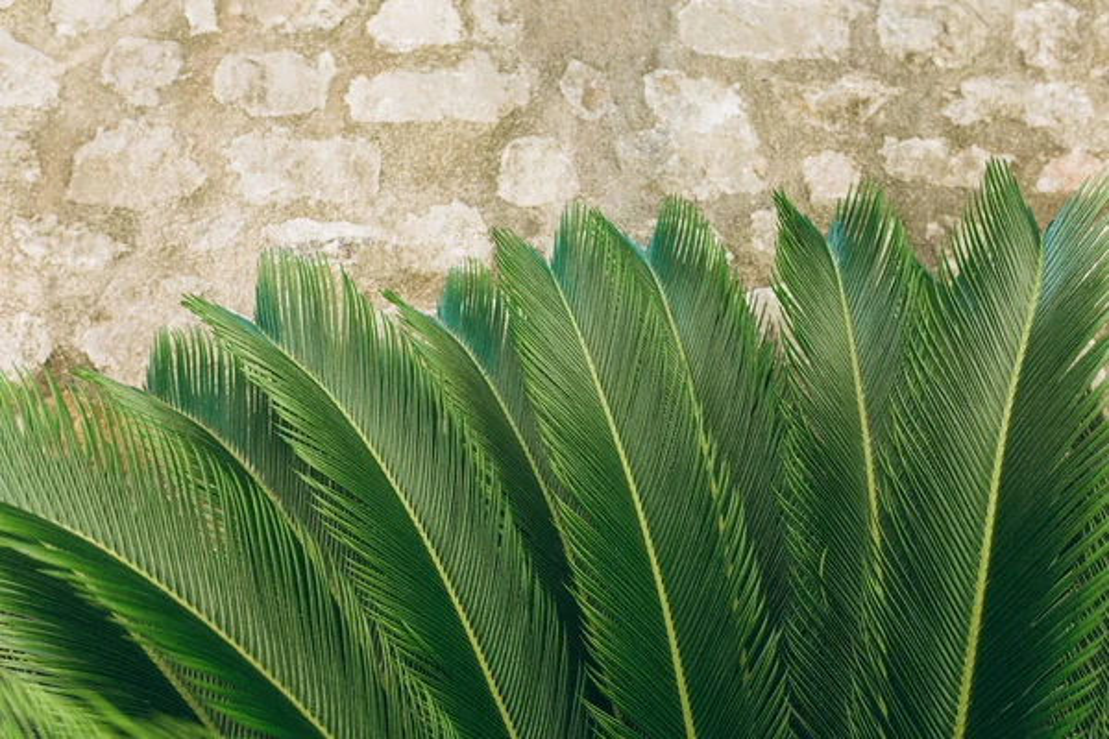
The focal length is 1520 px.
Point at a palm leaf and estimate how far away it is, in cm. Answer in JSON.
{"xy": [840, 446], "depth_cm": 176.2}
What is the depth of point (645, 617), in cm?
161.6
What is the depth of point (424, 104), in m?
2.174
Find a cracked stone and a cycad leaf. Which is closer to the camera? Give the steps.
Cracked stone: at (438, 95), depth ≈ 217.9 cm
Cycad leaf: at (954, 457), depth ≈ 162.4 cm
Compare the depths: 162.4 < 217.9
Closer: cycad leaf
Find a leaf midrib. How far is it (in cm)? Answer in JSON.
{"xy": [991, 516], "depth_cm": 159.7}
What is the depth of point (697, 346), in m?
1.853
